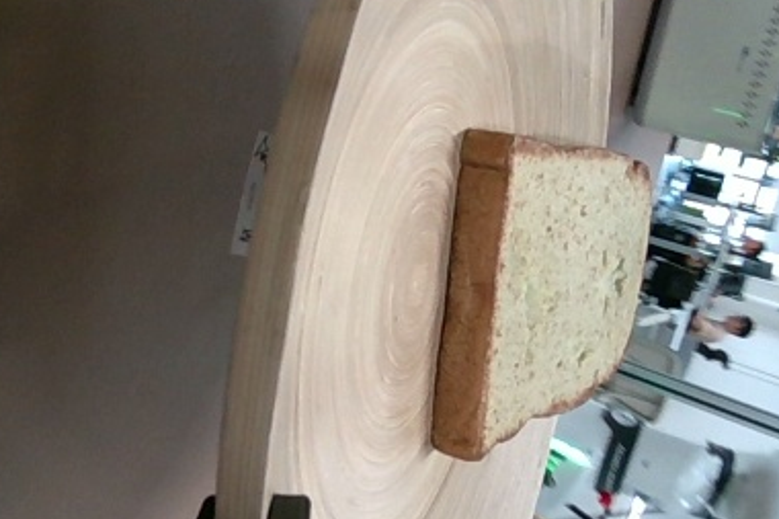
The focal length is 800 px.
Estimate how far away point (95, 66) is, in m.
0.253
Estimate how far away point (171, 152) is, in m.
0.298
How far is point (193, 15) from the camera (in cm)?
28.5
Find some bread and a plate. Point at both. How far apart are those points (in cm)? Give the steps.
Bread: at (554, 282), depth: about 28.2 cm
Plate: at (400, 273), depth: about 22.9 cm
Gap in the image plane: about 6.1 cm
Depth gap = 28.2 - 22.9 = 5.3 cm
Distance = sqrt(gap in the image plane^2 + depth gap^2) = sqrt(6.1^2 + 5.3^2) = 8.1 cm
